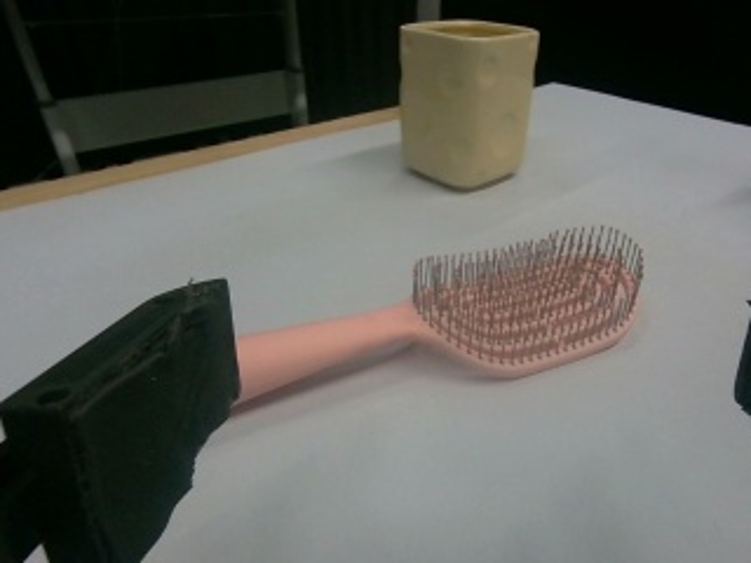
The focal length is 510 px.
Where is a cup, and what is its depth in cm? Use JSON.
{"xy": [468, 99], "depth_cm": 35.1}
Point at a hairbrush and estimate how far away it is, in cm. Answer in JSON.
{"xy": [505, 310], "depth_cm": 24.6}
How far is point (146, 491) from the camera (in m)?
0.063
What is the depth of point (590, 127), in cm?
54.9
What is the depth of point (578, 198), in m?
0.396
